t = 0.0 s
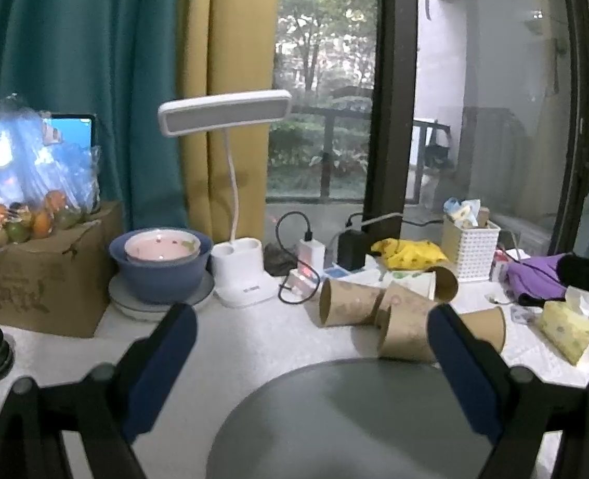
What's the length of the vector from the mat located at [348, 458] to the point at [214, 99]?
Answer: approx. 38.5 cm
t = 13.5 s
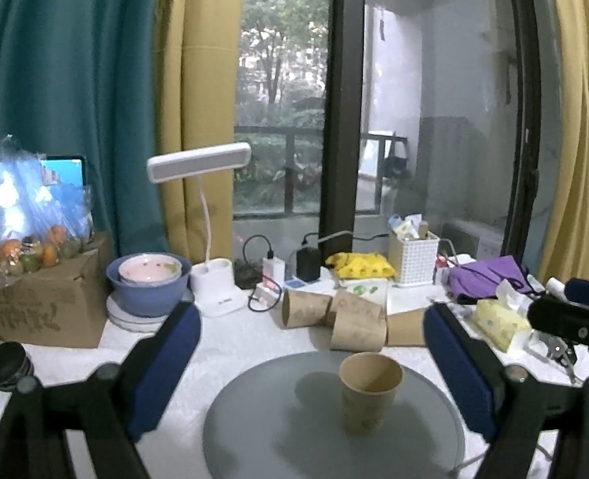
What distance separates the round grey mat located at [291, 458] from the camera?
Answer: approx. 29.1 cm
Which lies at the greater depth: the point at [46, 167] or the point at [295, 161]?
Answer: the point at [295, 161]
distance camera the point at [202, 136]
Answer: approx. 53.6 cm
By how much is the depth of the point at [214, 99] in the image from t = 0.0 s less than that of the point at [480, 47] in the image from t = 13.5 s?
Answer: 51.9 cm
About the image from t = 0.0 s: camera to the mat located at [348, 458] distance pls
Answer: approx. 24.1 cm
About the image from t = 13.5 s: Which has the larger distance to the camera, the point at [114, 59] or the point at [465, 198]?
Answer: the point at [465, 198]
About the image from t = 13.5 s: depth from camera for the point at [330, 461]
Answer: approx. 28.9 cm
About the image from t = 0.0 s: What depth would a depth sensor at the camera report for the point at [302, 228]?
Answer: approx. 63.4 cm
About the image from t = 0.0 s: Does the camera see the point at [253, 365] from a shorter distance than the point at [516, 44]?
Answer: yes
